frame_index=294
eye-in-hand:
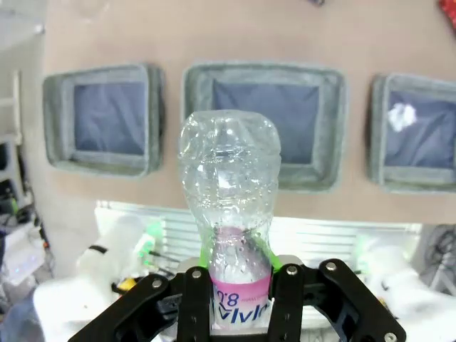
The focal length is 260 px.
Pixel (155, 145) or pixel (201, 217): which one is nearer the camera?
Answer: pixel (201, 217)
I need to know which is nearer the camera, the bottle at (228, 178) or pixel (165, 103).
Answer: the bottle at (228, 178)
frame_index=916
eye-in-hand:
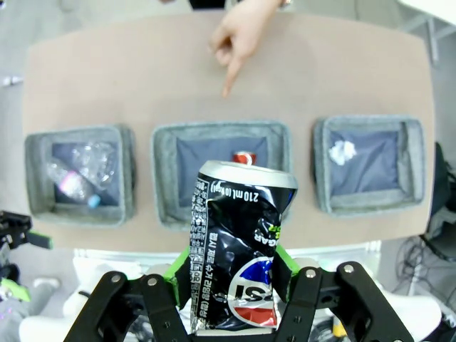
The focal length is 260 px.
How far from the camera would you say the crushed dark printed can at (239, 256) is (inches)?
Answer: around 4.3 in
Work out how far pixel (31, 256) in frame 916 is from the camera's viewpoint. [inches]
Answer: around 63.4 in
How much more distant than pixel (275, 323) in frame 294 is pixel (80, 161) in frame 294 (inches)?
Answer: around 19.9 in
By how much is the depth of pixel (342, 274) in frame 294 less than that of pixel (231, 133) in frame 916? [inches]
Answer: 19.0 in
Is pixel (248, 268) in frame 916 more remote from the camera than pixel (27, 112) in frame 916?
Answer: no
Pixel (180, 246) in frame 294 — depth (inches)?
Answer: around 31.3 in
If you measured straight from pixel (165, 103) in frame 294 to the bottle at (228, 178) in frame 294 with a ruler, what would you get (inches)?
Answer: around 17.7 in
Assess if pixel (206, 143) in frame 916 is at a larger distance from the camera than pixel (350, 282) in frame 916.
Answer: yes
